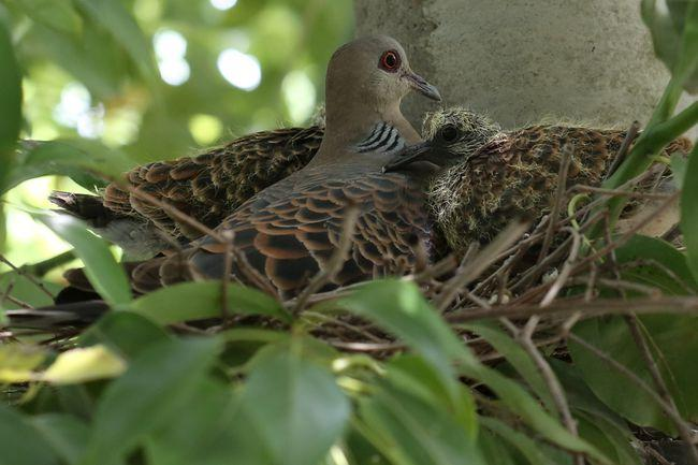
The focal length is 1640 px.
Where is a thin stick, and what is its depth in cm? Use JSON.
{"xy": [557, 199], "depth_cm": 58.1}
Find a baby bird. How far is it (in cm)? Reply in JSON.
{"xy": [500, 171], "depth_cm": 71.0}
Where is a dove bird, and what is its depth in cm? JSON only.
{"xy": [326, 191], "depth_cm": 70.8}
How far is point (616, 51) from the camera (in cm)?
76.4
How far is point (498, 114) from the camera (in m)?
0.781
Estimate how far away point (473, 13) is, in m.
0.786
